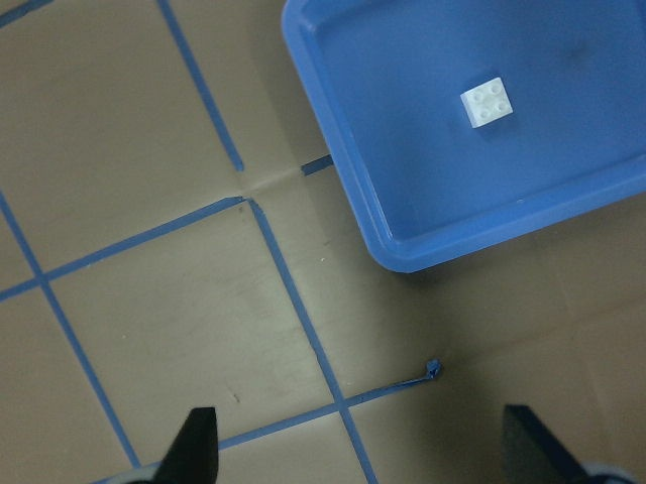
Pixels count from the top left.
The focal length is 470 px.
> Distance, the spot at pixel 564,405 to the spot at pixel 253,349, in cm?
33.3
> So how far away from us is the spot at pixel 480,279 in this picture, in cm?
47.1
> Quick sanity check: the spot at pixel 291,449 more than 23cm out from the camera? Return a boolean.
True
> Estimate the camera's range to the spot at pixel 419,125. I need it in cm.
44.5
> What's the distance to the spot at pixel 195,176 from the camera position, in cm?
47.6
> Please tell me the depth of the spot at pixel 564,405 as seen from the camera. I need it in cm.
48.8
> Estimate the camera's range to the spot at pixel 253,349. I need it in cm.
50.3
